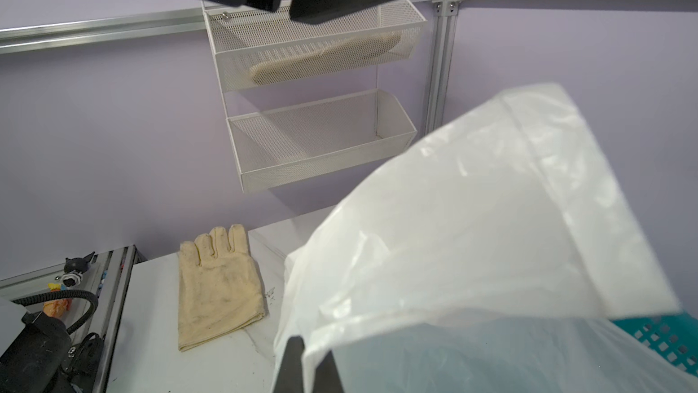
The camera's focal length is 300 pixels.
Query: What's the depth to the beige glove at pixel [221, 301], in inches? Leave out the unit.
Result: 19.7
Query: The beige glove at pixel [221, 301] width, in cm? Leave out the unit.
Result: 13.6
